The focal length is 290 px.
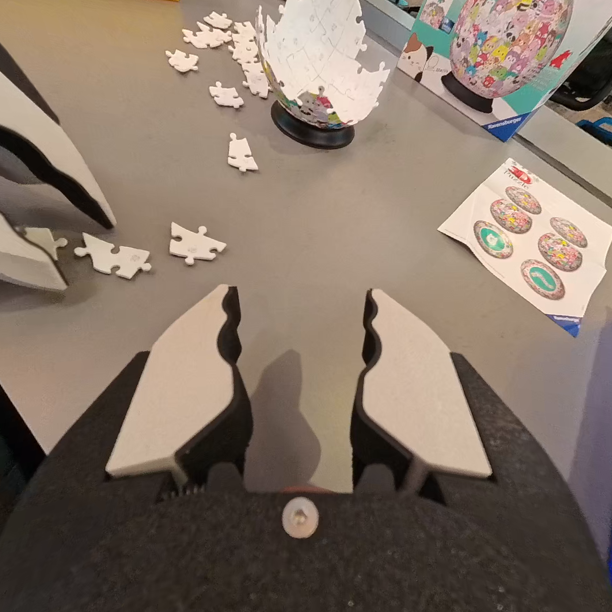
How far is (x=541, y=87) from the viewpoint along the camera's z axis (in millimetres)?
350

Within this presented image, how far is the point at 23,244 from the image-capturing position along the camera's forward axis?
0.14 m

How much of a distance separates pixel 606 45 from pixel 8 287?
6.523 feet

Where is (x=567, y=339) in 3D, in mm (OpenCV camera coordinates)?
(221, 29, 250)

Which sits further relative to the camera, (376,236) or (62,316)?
(376,236)

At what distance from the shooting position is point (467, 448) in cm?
6.4

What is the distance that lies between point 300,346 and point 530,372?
17.9 cm

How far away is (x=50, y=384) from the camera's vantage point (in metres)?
0.15

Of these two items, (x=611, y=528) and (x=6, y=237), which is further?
(x=611, y=528)

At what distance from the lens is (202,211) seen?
226 mm

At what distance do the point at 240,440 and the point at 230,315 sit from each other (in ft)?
0.15

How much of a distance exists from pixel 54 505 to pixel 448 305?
0.25m

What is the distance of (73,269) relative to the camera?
0.18 m

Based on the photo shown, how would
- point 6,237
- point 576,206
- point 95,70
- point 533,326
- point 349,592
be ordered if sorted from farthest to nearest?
point 576,206 → point 95,70 → point 533,326 → point 6,237 → point 349,592

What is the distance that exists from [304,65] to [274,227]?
0.682 feet

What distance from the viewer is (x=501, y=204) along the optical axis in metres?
0.32

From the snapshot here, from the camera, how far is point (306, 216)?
249mm

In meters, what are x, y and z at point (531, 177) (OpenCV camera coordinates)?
(0.279, -0.159, 0.372)

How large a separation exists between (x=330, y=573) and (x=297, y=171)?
0.931ft

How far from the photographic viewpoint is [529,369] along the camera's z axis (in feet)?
0.74

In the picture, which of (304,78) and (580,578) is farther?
(304,78)

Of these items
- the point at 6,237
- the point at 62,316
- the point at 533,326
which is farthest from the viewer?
the point at 533,326

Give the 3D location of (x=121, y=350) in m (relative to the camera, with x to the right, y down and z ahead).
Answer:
(-0.104, 0.025, 0.163)
